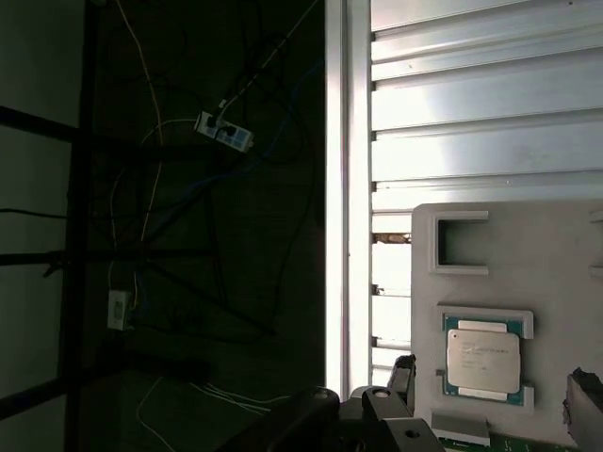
1. Determine the distance from pixel (49, 38) to the cpu at (482, 360). A rough figure will do.
1.70m or so.
2. Could you estimate how far the cpu at (482, 360) is from the camera? A rough figure will do.
The camera is 0.23m from the cpu at (482, 360).
3. Who's closer to the camera, pixel (49, 38) or pixel (519, 24)?
Should be pixel (519, 24).
4. What depth does the camera see pixel (165, 71) at? A rough figure will do.
The depth is 1.42m.
5. Calculate the distance from pixel (165, 71) to pixel (519, 24). A rough figure will do.
approx 1.44m
6. Which one is closer up, pixel (551, 54) or pixel (18, 356)?
Pixel (551, 54).
7. Tell me how far into the scene pixel (308, 85) sits, measured from the camera. A rough figure will do.
Its depth is about 1.16m.
8. Along the viewing direction, how far away is pixel (483, 382)? A rough figure will do.
It's roughly 0.23m from the lens.
